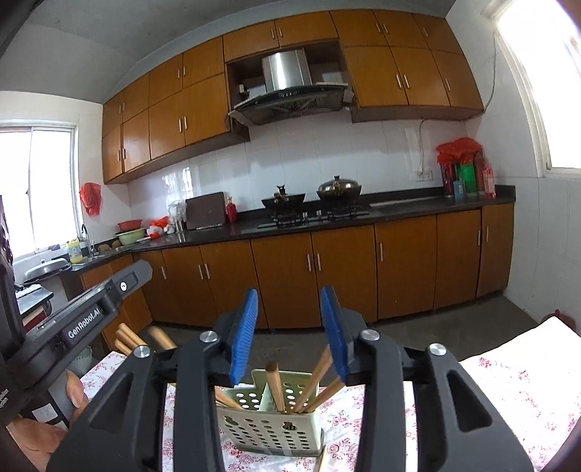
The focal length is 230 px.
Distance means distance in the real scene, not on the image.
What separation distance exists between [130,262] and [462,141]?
302.6cm

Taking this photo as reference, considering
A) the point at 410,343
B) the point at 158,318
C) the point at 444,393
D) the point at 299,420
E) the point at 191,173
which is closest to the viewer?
the point at 444,393

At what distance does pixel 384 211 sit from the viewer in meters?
1.351

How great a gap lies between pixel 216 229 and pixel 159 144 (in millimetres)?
909

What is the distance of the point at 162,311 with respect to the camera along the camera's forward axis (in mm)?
1694

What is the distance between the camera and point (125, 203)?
7.037 ft

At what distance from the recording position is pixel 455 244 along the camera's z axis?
3.921ft

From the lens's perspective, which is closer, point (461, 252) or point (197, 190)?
point (461, 252)

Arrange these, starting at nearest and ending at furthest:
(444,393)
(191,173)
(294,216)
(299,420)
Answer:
(444,393) < (299,420) < (294,216) < (191,173)

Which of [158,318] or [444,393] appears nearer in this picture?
[444,393]

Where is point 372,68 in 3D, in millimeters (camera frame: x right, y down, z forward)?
(586, -1193, 1231)

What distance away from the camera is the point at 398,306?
53.13 inches

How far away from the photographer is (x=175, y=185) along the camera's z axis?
207.1cm

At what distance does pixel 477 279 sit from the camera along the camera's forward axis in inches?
47.30

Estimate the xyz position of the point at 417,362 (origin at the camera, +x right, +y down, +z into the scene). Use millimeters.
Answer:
(47, 47, 66)

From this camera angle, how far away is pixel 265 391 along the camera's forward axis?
0.236m

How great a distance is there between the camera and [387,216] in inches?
48.97

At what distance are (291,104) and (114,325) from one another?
216.3 centimetres

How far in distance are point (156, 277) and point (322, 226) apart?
1383mm

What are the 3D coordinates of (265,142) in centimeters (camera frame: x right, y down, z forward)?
(-21.4, -80.6, 183.9)

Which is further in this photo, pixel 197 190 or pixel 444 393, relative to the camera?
pixel 197 190

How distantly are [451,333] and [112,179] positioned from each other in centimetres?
318.1

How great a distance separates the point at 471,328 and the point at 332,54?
230.5cm
